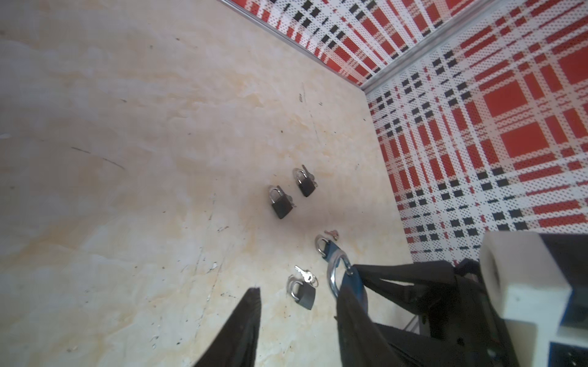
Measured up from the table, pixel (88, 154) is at 0.0 centimetres.
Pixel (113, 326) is 0.0 centimetres above the table.
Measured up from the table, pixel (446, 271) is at 22.9 centimetres.
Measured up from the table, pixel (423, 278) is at 21.6 centimetres.
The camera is 28.7 centimetres above the table.
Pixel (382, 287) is 18.1 centimetres above the table.
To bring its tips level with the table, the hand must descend 20.6 centimetres.
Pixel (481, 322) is 24.3 centimetres above the table.
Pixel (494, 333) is 24.9 centimetres above the table.
